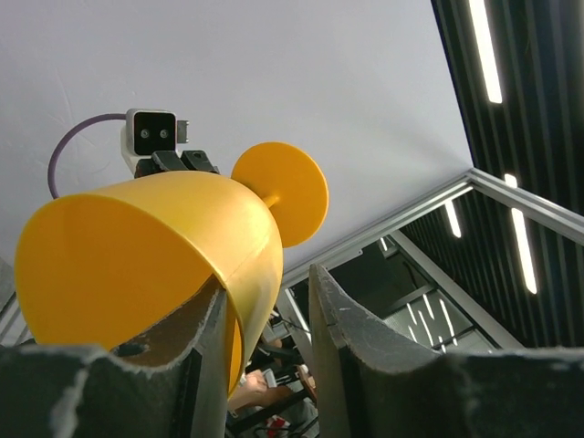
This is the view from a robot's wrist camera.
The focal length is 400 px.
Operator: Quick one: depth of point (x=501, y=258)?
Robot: 355.8 cm
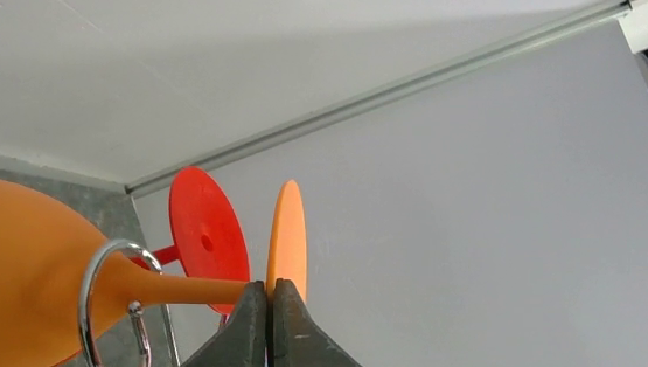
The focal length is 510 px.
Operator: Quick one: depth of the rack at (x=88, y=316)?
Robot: 12.8 cm
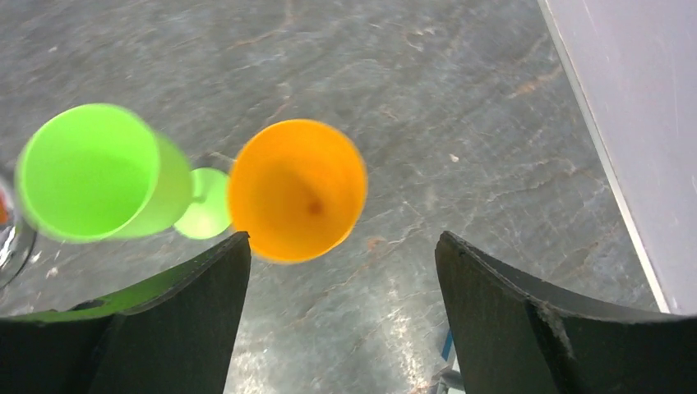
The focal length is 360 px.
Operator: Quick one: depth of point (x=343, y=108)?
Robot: 38.7 cm
